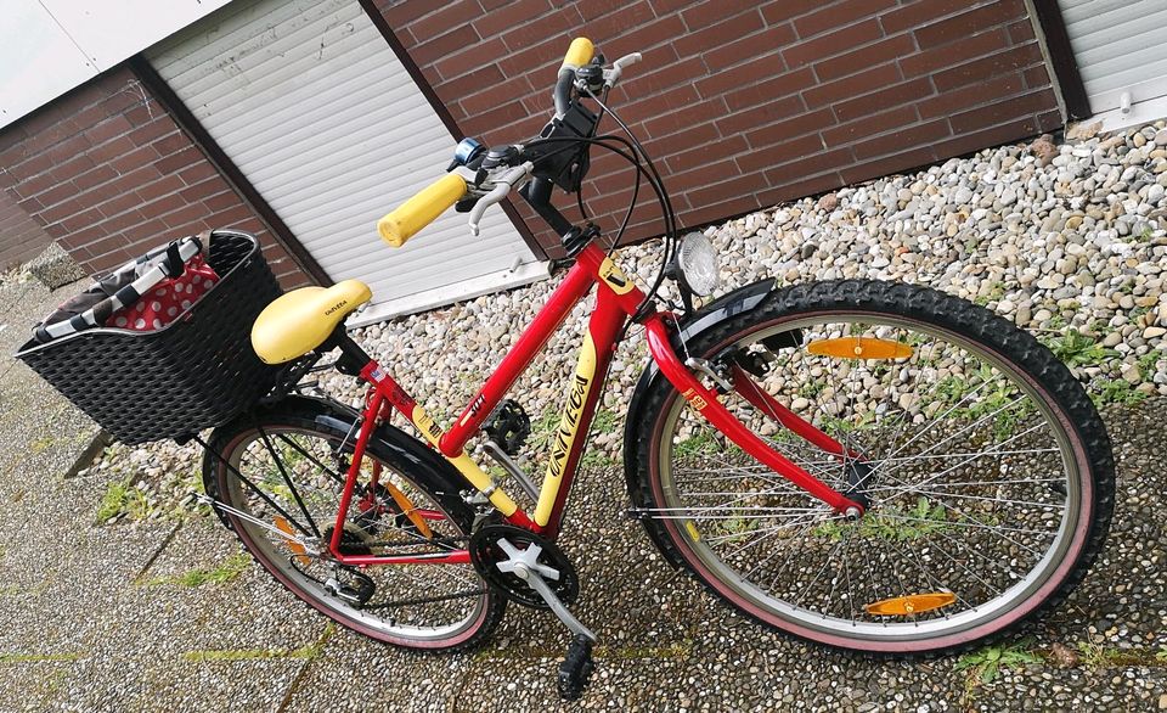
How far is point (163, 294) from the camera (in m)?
2.254
